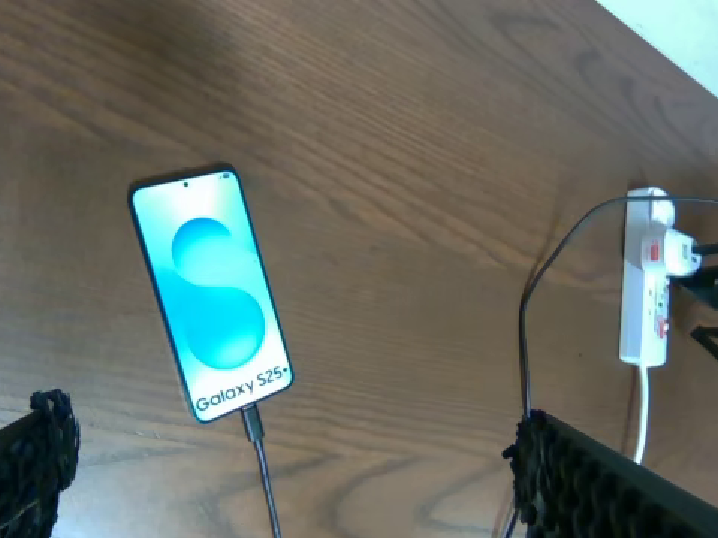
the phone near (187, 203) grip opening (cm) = 7
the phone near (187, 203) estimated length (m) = 0.16
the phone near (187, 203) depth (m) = 0.31
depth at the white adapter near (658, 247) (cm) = 52
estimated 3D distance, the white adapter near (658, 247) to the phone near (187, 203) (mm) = 503
